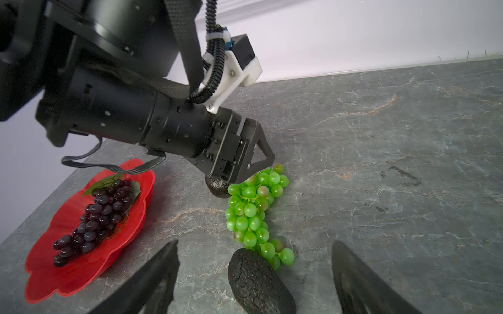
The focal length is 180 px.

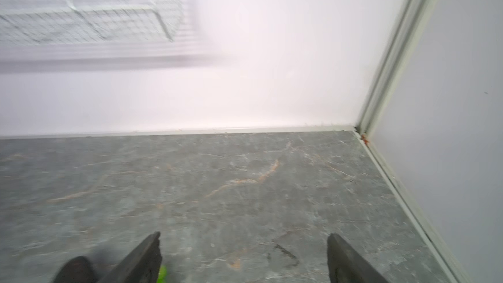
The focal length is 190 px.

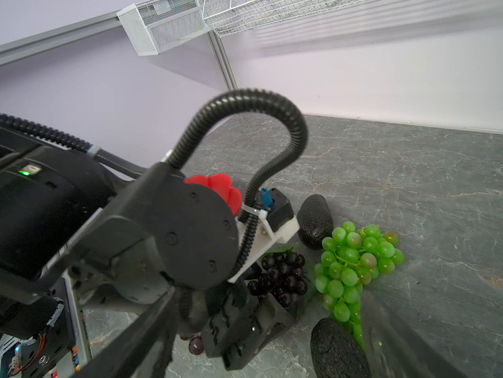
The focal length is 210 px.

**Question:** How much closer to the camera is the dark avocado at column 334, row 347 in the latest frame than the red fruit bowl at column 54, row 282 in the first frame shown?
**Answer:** 85 millimetres.

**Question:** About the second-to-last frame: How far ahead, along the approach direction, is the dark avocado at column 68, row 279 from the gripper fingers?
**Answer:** 85 millimetres.

